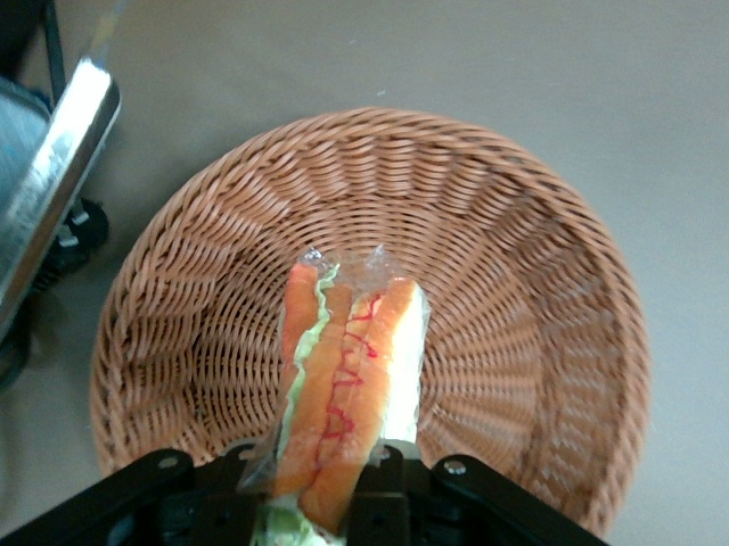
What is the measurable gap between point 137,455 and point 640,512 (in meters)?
0.329

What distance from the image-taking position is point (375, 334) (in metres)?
0.127

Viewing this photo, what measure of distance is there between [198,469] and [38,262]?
0.479 feet

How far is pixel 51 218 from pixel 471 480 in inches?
7.90

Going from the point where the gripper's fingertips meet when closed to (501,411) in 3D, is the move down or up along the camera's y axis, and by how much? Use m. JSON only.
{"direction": "down", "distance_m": 0.030}

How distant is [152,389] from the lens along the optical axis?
0.237m

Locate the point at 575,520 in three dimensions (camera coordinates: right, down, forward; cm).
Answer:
(11.6, 13.4, 24.4)

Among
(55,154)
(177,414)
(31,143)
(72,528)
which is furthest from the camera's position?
(177,414)

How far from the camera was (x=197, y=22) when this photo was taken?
264 millimetres

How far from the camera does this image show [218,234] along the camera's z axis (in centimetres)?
23.9

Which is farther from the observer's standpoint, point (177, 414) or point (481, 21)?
point (481, 21)

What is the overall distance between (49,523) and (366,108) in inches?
7.93

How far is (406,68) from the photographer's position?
0.278 metres

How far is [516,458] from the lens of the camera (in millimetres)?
278

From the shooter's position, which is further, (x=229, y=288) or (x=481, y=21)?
(x=481, y=21)

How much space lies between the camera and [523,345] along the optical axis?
275mm

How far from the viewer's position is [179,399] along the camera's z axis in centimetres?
25.2

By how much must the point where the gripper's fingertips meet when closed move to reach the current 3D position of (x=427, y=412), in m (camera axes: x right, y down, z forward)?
(0.049, 0.029, 0.106)

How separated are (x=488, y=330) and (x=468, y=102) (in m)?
0.146

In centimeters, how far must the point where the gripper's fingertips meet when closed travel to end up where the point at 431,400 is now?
11.9

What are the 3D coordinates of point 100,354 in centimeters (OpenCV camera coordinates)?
(-13.1, 3.7, 21.6)

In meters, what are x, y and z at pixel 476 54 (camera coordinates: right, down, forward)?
(0.070, -0.145, 0.283)

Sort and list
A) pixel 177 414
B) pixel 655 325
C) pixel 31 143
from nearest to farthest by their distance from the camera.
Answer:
pixel 31 143 → pixel 177 414 → pixel 655 325

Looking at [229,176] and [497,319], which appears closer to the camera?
[229,176]

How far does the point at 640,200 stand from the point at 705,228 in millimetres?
52

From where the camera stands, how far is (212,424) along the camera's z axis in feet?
0.855

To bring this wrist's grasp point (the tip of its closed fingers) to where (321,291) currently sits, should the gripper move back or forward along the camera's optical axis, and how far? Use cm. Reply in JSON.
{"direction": "back", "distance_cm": 1.9}
